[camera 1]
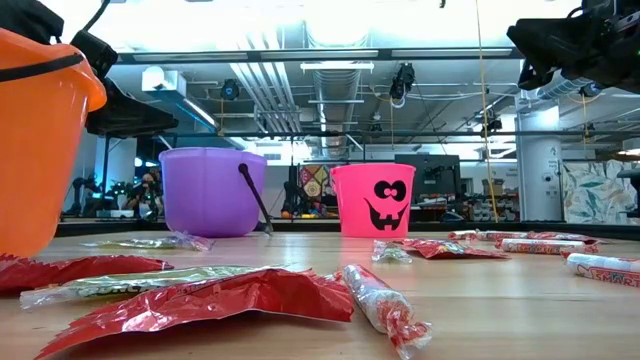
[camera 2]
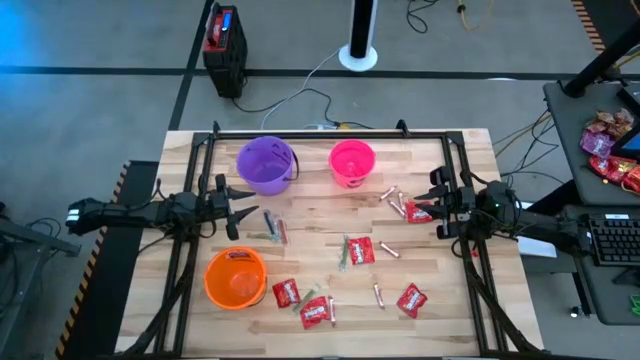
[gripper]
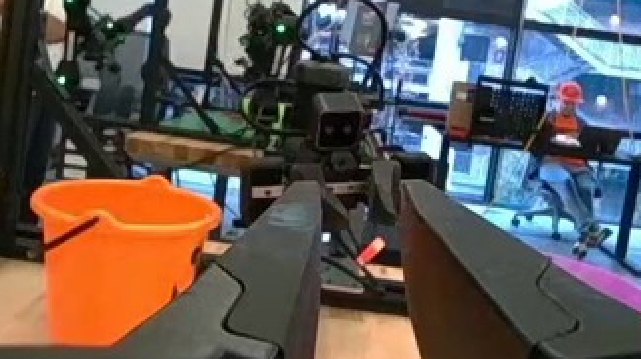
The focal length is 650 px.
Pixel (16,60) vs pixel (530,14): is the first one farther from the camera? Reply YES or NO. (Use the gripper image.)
NO.

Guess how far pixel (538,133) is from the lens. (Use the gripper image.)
About 4.45 metres.

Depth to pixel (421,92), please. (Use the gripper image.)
About 4.66 metres.

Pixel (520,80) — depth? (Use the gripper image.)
About 4.66 metres.

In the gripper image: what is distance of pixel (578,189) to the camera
About 4.84 metres.

